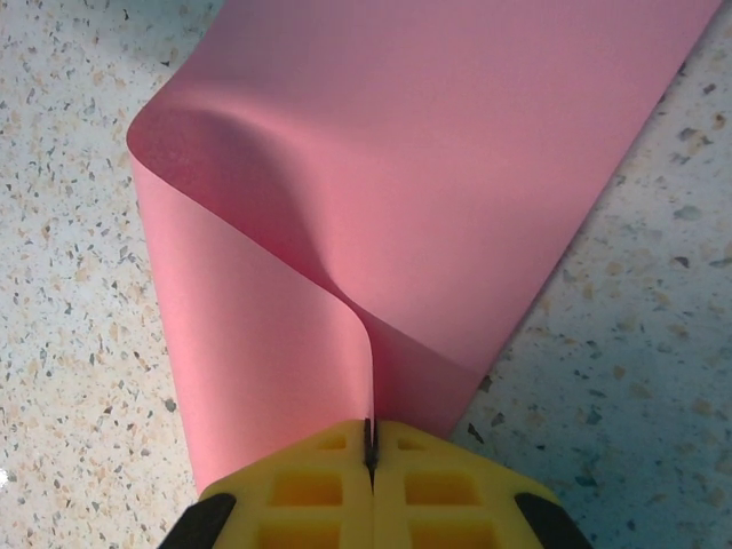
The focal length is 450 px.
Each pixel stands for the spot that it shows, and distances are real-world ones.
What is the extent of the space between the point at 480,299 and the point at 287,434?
52 mm

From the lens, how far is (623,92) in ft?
0.256

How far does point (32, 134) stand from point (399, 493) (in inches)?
5.96

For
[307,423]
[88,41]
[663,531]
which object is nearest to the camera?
[663,531]

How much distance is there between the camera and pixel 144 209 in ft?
0.388

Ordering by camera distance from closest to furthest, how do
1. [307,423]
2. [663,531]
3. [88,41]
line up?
1. [663,531]
2. [307,423]
3. [88,41]

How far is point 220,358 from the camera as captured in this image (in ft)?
0.345

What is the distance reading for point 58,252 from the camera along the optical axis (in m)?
0.133

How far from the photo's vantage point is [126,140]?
119mm

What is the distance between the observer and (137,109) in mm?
121

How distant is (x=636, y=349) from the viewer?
7.8 cm

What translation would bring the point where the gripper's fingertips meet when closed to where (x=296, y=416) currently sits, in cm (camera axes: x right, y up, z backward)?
(-1.7, 0.4, -0.6)

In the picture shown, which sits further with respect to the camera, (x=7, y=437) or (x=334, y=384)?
(x=7, y=437)

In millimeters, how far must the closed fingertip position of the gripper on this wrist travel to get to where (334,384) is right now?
15

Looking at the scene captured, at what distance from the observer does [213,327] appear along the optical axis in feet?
0.348

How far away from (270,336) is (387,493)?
0.160 ft

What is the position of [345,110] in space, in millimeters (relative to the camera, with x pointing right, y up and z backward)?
(-5, 37, -97)

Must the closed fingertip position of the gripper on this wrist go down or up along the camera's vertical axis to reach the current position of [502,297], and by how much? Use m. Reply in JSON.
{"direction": "up", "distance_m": 0.031}

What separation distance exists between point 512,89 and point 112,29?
113 mm

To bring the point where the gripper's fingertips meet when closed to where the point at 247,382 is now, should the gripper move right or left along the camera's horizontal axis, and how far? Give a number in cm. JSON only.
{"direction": "left", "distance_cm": 2.9}

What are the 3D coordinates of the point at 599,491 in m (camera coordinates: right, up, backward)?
(0.042, -0.038, -0.080)

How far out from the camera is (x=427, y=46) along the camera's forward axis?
91 mm

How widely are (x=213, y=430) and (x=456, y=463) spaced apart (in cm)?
6.3

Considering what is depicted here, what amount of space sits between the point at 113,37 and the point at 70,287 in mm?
73

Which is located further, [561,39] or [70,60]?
[70,60]

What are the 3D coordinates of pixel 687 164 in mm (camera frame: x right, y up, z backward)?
(55, 20, -76)

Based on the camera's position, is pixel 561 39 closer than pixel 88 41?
Yes
